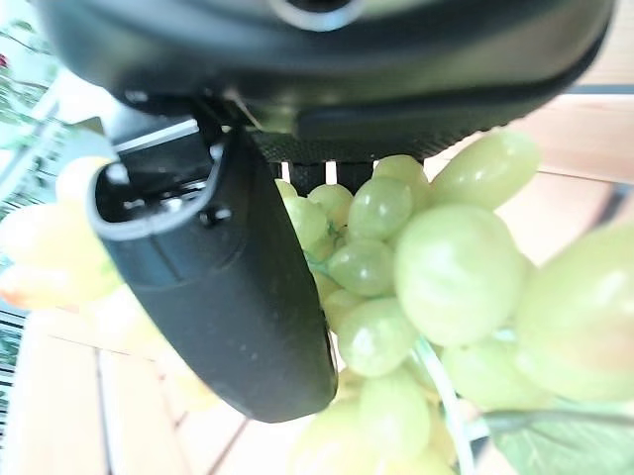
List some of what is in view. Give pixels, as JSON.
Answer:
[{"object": "grapes", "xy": [436, 277]}]

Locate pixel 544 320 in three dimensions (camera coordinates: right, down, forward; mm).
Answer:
(51, 17, 67)

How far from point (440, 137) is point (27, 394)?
39.7 cm

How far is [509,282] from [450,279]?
0.01 meters

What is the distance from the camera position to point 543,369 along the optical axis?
7.1 centimetres

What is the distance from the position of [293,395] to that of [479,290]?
58 millimetres

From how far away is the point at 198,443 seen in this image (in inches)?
10.76

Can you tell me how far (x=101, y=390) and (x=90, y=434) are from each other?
0.05 m

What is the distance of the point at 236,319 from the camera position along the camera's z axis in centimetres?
6.5

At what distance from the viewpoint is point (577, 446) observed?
116 millimetres

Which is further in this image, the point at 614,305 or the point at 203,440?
the point at 203,440

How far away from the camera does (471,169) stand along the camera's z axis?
0.09m

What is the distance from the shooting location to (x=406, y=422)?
0.09 meters

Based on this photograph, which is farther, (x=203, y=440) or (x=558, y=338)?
(x=203, y=440)

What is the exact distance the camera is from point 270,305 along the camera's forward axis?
0.07m

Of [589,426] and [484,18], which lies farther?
[589,426]

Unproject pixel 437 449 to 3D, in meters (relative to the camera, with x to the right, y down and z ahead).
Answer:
(0.040, 0.068, 0.099)

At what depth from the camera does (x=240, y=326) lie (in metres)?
0.07
